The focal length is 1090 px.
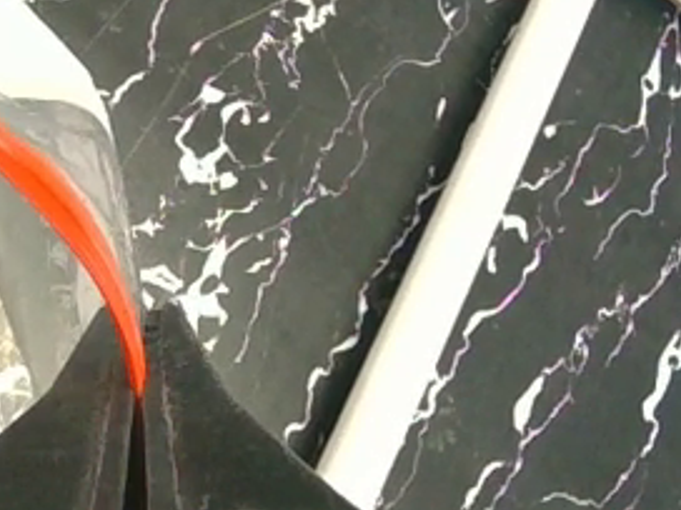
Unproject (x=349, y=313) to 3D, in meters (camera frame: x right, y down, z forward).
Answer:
(0.002, 0.023, 0.451)

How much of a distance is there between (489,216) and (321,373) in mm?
94

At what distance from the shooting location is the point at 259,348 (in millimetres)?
429

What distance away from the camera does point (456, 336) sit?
0.48 m

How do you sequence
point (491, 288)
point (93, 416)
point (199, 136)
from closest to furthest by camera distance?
point (93, 416)
point (199, 136)
point (491, 288)

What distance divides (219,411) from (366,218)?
1.163 feet

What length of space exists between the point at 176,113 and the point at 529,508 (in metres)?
0.23

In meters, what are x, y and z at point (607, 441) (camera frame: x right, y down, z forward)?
(0.116, 0.083, 0.520)

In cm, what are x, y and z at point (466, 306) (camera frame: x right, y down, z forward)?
(5.1, 2.1, 48.2)

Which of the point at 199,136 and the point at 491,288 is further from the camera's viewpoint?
the point at 491,288

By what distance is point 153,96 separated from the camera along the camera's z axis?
1.344 ft

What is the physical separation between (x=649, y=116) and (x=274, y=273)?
8.52 inches

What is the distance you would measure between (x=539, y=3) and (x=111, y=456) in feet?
1.40

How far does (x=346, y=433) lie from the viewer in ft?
1.40

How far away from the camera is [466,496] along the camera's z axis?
478 millimetres

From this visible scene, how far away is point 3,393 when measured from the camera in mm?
368

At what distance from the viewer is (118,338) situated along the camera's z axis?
0.417 ft

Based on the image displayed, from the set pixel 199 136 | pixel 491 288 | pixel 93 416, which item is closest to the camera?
pixel 93 416

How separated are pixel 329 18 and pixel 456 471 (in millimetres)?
197

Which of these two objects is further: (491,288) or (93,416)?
(491,288)

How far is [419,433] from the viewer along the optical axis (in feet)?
1.53

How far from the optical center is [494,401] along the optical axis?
0.49 metres
